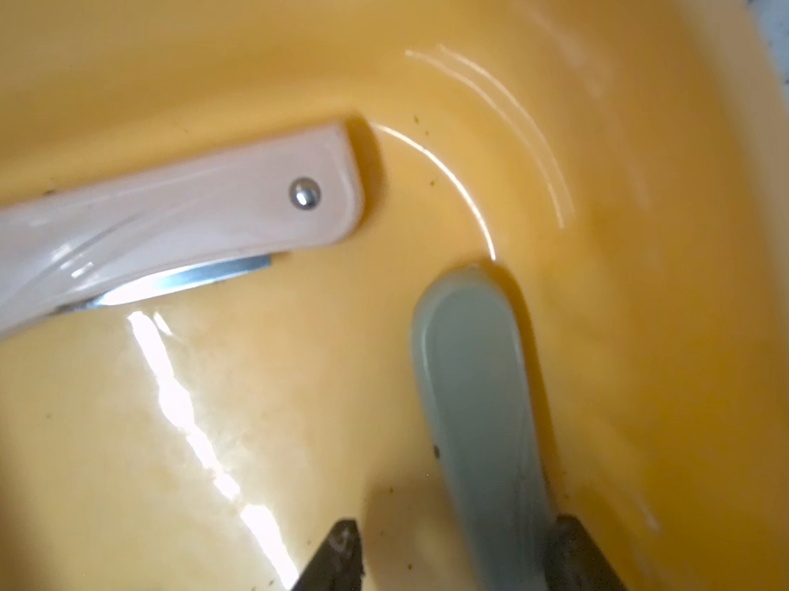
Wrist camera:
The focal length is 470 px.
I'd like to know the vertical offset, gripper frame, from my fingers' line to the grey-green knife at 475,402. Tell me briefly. Nudge it 2.3cm up.
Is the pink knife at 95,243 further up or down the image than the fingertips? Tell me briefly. The pink knife at 95,243 is further up in the image.
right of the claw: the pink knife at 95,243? no
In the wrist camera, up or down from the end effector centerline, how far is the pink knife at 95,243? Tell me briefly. Moving 5.4cm up aligns it.
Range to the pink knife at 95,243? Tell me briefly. It's roughly 8.9cm from the lens.
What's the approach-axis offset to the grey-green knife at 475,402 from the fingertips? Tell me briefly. Something like 1.4cm.
